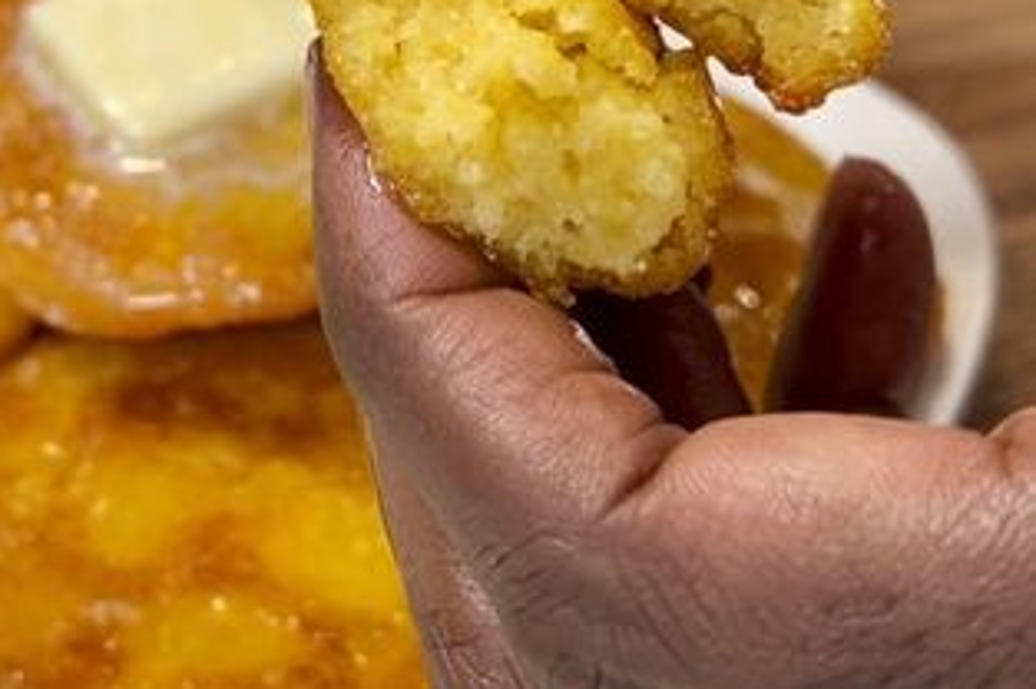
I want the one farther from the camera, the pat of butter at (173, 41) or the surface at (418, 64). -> pat of butter at (173, 41)
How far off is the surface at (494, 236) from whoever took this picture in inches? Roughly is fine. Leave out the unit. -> 12
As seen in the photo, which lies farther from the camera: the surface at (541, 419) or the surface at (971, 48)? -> surface at (971, 48)
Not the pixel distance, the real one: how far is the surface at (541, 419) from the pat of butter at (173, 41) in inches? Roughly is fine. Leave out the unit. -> 5
